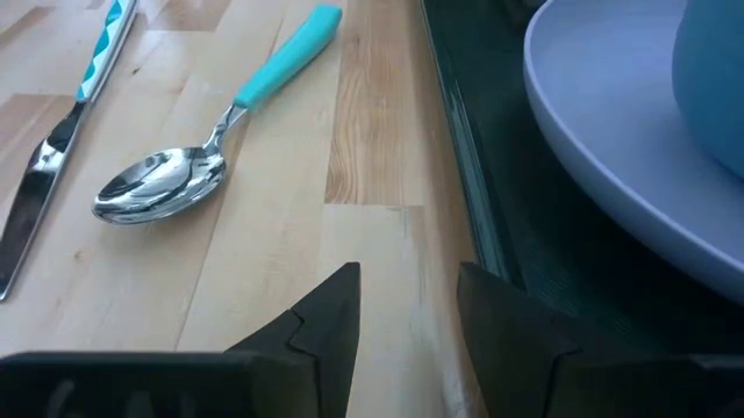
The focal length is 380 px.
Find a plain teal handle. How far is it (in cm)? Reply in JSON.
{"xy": [310, 38], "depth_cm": 23.0}
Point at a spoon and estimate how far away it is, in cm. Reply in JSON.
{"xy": [177, 175], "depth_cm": 15.2}
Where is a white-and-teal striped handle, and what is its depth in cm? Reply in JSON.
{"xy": [101, 59], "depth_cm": 21.7}
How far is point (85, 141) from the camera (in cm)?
18.6
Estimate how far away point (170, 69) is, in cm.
22.7
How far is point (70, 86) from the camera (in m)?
0.21
